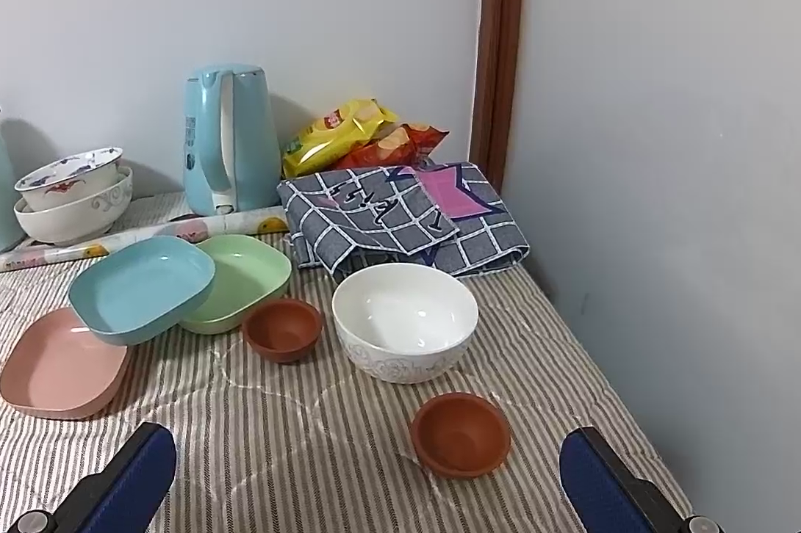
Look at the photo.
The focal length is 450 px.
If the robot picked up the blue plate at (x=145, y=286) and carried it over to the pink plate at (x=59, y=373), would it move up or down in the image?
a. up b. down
b
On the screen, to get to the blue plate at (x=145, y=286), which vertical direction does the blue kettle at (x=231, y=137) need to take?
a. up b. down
b
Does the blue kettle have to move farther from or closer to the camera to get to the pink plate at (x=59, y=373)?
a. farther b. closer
b
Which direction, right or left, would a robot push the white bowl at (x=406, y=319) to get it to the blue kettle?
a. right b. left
b
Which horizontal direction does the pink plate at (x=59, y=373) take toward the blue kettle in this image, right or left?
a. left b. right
b
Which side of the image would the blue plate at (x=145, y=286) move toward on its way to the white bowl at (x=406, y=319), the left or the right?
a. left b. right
b
